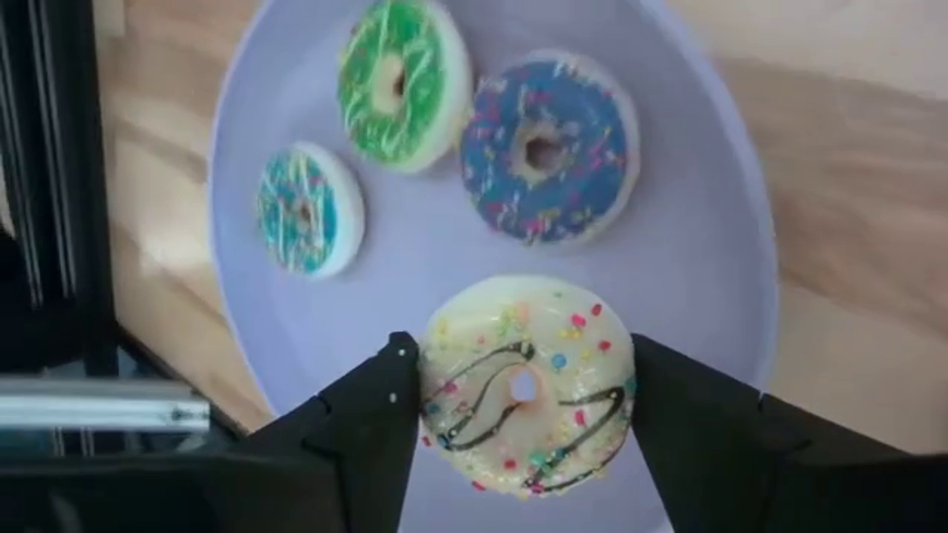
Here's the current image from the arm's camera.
> Measuring distance in pixels from the image's bottom edge, which of the tiny cream donut at x=528, y=363 or the blue donut at x=548, y=105 is closer?
The tiny cream donut.
> Sweeping your gaze down the frame from its upper edge, which would you notice first, the blue donut at x=548, y=105 or the tiny cream donut at x=528, y=363?
The blue donut.
> Would turning the camera right swing it away from or toward the lavender plate at x=679, y=265?
Toward.
> Should someone behind the camera, looking the same way, grab the lavender plate at x=679, y=265 with their right or left hand if they want to reach across their body?
Left.
